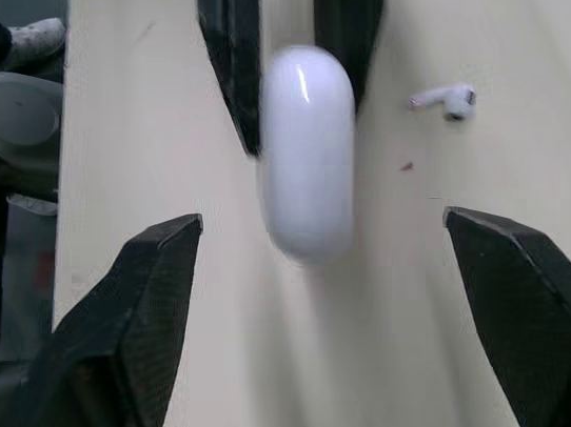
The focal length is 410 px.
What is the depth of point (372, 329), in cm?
17.2
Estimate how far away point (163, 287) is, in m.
0.073
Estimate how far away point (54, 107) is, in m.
0.354
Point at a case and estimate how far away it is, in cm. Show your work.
Position in the image: (308, 151)
Edges: (307, 46), (307, 260)
Apparent span = 260 - 46 = 214 px
Real span ~ 5.0 cm
Depth = focal length * real span / apparent span = 410 * 5.0 / 214 = 9.6 cm
